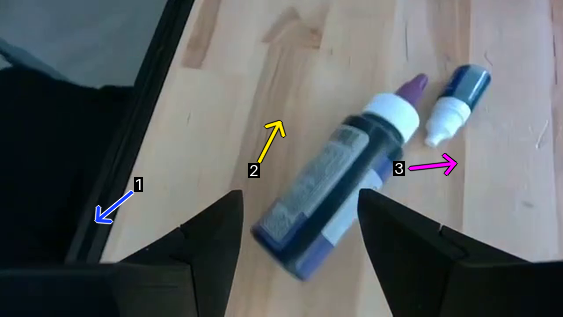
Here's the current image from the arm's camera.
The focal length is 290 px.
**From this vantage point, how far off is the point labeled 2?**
17.1 cm

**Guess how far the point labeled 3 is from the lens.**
15.3 cm

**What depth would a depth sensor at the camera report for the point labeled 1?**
16.5 cm

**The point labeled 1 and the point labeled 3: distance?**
20.3 cm

